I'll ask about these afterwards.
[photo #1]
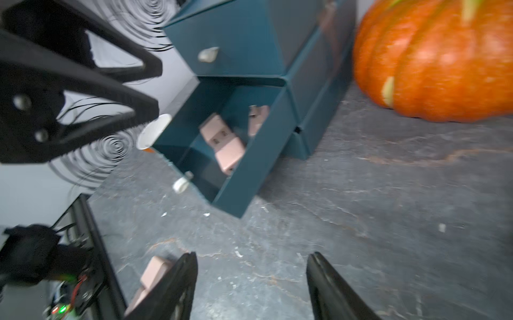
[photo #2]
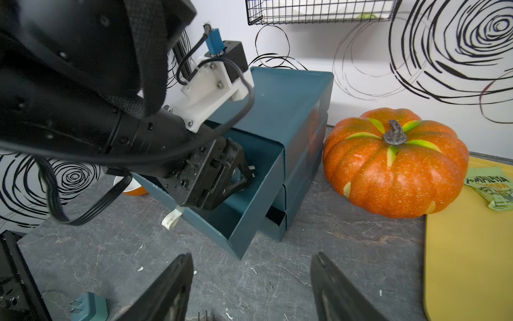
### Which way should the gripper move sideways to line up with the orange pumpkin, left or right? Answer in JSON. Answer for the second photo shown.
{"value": "right"}

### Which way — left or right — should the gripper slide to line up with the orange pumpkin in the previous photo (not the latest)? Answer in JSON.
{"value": "right"}

